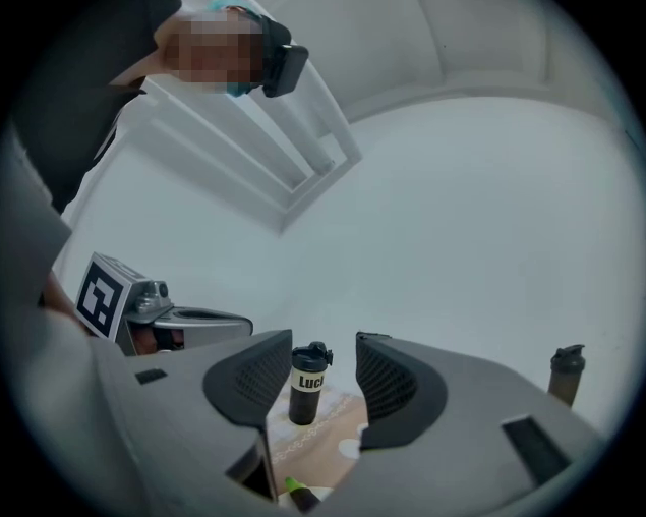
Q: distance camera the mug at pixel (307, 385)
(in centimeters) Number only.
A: 28.6
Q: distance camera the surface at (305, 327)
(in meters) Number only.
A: 0.621
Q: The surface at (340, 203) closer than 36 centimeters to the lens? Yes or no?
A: No.
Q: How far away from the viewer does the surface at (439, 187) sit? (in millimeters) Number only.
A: 478
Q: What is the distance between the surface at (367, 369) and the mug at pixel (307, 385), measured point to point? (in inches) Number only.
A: 11.4
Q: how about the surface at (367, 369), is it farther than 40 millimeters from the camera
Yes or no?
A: Yes.
